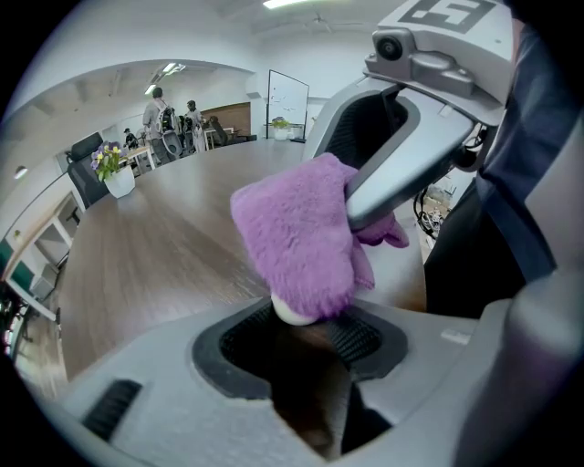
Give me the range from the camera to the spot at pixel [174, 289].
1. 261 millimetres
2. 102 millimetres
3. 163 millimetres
2. 102 millimetres
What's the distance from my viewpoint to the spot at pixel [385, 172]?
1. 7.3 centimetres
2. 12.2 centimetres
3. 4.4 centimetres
1. 7.3 centimetres
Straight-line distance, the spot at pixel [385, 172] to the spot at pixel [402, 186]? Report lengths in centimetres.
1.3 centimetres.
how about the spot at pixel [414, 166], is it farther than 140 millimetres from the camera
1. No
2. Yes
1. No
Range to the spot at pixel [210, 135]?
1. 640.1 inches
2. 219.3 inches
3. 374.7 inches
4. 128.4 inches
4. 128.4 inches
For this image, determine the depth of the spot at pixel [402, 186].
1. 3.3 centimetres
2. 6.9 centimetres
2. 6.9 centimetres
